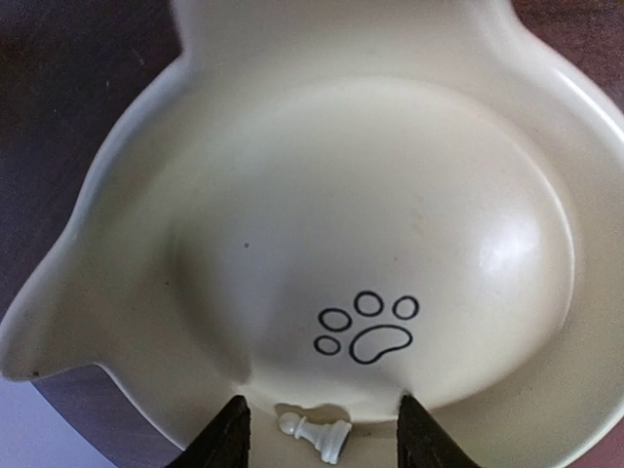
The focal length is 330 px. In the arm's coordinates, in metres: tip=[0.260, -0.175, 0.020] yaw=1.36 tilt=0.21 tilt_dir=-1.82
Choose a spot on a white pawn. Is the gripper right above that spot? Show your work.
White pawn: pixel (328, 438)
Going straight down, the gripper lands at: (327, 402)
Error right in the picture: about 0.002 m
Error up in the picture: about -0.012 m
Picture right, in the arm's axes = (cos(yaw), sin(yaw)) = (cos(1.36), sin(1.36)) = (0.209, 0.978)
Picture up, in the arm's axes = (-sin(yaw), cos(yaw)) = (-0.978, 0.209)
Move = error right * picture right + error up * picture up = 0.002 * (0.209, 0.978) + (-0.012) * (-0.978, 0.209) = (0.012, -0.001) m
Target = tip + move = (0.260, -0.175) + (0.012, -0.001) = (0.272, -0.176) m
Length of the move = sqrt(0.012^2 + (-0.001)^2) = 0.012 m
Lined up (within 0.02 m)? 0.012 < 0.02, so yes
